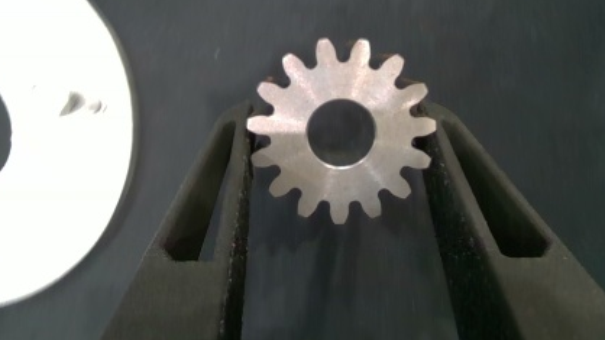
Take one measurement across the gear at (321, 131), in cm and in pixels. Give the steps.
Physical size ≈ 4.0 cm
Edge pixels: (252, 131), (432, 131)
Apparent size = 432 − 252 = 180 px
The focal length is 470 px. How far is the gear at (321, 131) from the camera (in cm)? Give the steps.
Distance = focal length × physical size ÷ apparent size = 470 × 4.0 ÷ 180 = 10.4 cm
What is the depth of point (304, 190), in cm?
10.7
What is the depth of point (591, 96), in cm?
17.1
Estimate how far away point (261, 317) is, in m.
0.185
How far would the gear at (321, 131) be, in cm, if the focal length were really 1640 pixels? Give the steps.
Distance = focal length × physical size ÷ apparent size = 1640 × 4.0 ÷ 180 = 36.4 cm
